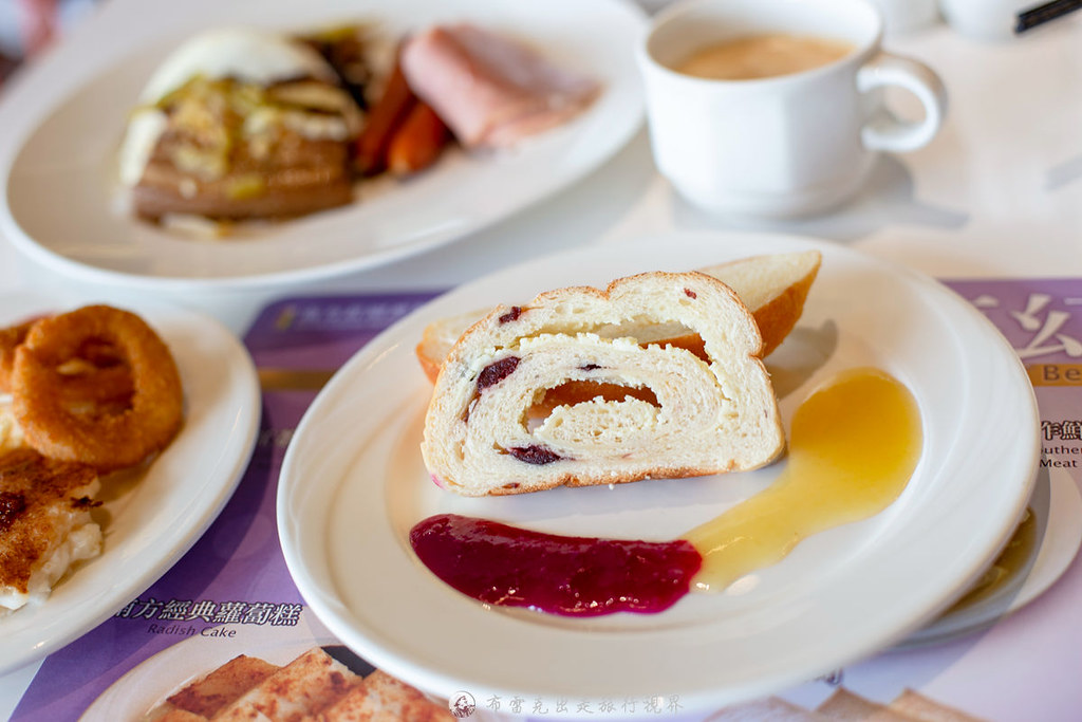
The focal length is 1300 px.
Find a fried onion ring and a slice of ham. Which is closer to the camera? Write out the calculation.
Fried onion ring: at (109, 424), depth ≈ 40.0 cm
Slice of ham: at (490, 85), depth ≈ 55.2 cm
Compare the depths: 40.0 < 55.2
Answer: fried onion ring
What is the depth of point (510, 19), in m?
0.624
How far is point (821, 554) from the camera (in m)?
0.334
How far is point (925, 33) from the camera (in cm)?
55.9
